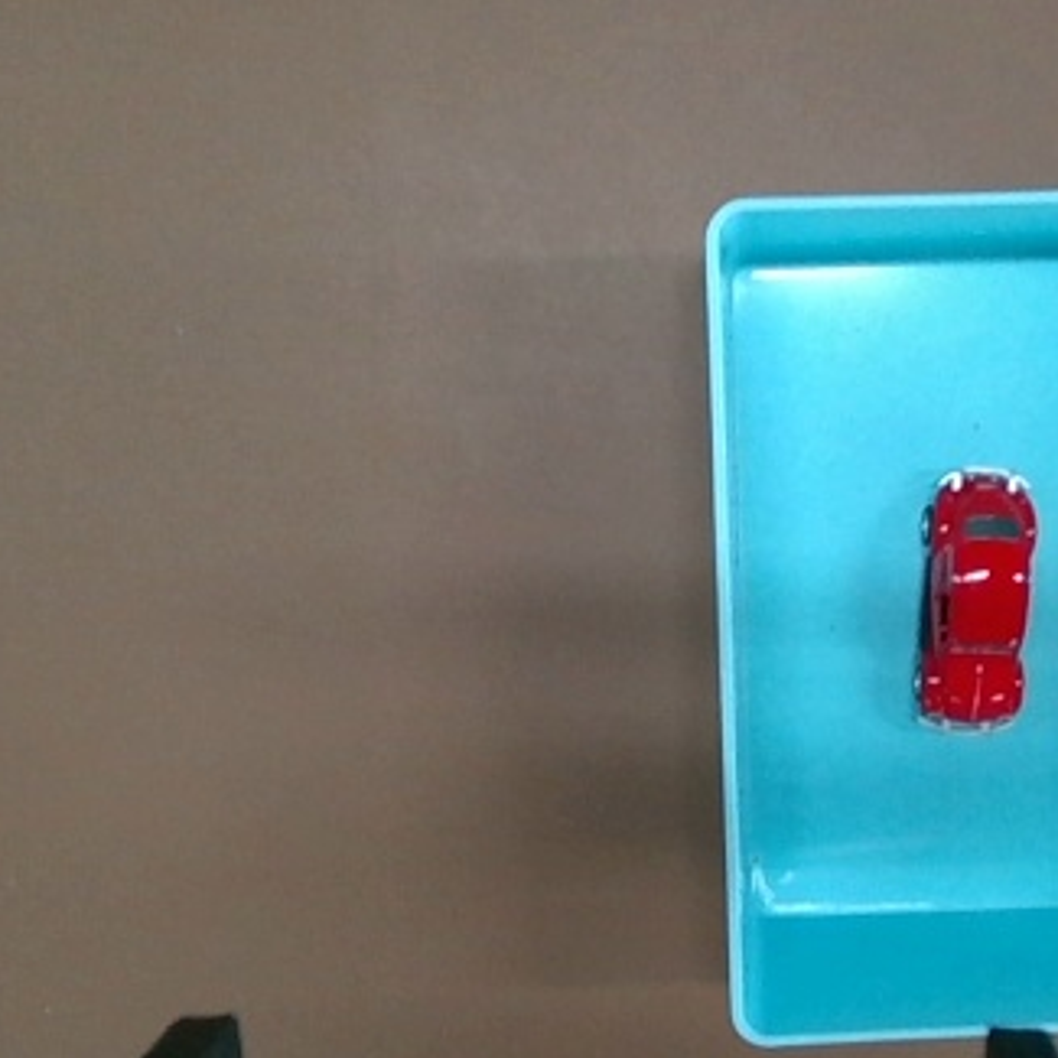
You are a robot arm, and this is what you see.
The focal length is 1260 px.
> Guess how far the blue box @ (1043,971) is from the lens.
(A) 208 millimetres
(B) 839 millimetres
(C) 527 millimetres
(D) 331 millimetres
C
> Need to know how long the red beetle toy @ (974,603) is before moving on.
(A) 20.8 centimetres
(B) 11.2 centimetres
B
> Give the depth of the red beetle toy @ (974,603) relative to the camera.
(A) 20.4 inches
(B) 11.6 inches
A
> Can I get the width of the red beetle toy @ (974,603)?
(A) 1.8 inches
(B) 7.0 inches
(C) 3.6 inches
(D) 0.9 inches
A
